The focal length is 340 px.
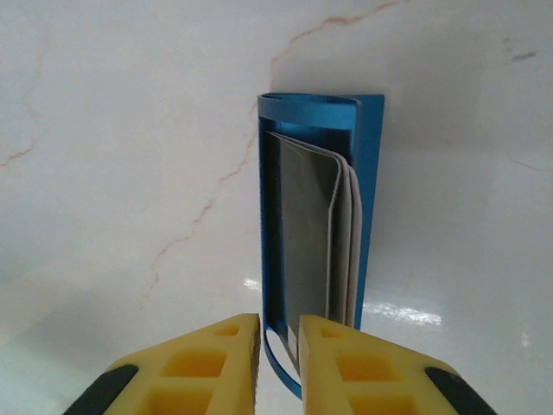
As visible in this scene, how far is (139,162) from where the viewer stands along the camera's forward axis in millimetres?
172

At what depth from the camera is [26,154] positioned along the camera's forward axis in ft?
0.67

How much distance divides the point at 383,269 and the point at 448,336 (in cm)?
3.9

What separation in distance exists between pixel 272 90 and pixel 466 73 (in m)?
0.07

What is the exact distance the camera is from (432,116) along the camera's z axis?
116 mm

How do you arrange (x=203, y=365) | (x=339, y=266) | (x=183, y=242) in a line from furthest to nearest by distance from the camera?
1. (x=183, y=242)
2. (x=339, y=266)
3. (x=203, y=365)

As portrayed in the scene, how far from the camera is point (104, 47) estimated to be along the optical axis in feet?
0.51

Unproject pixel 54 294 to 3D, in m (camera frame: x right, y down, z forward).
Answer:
(-0.163, 0.064, 0.248)

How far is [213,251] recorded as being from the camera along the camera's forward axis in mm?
174

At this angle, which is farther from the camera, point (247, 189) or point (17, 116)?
point (17, 116)

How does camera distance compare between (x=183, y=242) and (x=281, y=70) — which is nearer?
(x=281, y=70)

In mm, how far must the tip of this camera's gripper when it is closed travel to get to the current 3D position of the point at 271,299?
53

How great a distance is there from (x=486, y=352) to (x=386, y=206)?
2.91 inches

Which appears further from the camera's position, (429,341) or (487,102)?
(429,341)

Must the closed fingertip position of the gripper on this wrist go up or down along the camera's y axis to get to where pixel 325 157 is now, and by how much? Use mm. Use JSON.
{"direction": "up", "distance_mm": 48}

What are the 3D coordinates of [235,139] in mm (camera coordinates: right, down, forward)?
(-17, -29, 147)

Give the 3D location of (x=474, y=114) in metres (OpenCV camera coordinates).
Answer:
(0.066, -0.031, 0.111)

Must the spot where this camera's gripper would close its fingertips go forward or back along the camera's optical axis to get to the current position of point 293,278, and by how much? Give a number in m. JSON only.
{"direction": "forward", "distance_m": 0.037}

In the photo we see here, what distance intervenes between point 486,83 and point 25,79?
21.9cm

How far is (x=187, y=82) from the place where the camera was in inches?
5.76

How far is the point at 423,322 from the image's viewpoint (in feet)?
0.47

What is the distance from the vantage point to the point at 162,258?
19.0cm

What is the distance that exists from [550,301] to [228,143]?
13.8 cm

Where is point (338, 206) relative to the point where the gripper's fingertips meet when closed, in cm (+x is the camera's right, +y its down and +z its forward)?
(1.8, -3.4, 0.8)

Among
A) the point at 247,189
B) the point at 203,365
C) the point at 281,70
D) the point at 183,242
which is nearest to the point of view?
the point at 203,365

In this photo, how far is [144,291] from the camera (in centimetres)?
20.7

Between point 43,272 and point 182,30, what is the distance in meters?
0.20
